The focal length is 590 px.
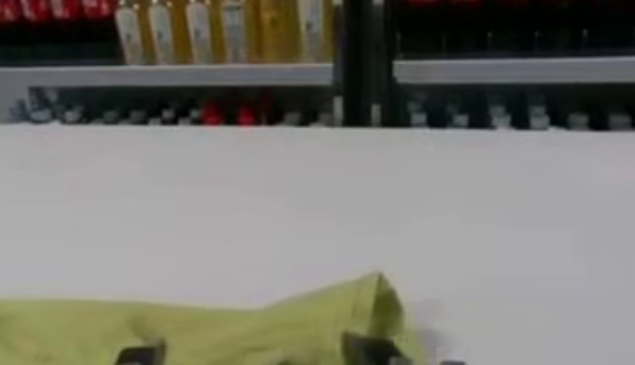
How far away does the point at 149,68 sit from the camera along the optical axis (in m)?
1.130

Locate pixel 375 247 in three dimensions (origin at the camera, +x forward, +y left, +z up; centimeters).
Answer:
(40.8, -3.8, -4.5)

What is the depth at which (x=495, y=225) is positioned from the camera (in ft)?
1.404

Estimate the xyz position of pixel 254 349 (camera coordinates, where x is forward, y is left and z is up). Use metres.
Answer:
(0.309, 0.034, -0.090)

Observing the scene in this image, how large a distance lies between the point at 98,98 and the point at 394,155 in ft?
3.528

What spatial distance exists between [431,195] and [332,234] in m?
0.092

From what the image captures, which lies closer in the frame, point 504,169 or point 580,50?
point 504,169

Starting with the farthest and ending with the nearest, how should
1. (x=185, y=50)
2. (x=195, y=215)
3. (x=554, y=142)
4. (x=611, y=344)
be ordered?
(x=185, y=50)
(x=554, y=142)
(x=195, y=215)
(x=611, y=344)

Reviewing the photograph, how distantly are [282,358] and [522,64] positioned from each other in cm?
85.0

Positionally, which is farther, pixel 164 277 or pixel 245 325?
pixel 164 277

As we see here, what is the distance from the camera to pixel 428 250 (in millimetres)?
402

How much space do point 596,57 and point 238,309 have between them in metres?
0.852

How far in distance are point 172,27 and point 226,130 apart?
1.977ft

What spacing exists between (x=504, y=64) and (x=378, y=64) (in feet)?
0.668

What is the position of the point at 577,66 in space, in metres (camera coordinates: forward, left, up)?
(1.005, -0.407, 0.182)

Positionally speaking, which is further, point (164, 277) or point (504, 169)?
point (504, 169)

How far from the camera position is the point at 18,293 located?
367mm

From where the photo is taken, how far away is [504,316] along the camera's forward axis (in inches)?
13.43

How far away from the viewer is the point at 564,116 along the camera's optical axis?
120.7 cm

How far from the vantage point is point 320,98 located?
52.82 inches

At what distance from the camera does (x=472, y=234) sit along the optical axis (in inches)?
16.50

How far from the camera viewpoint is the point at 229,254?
0.403 metres

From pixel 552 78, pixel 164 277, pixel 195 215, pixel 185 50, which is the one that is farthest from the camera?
pixel 185 50
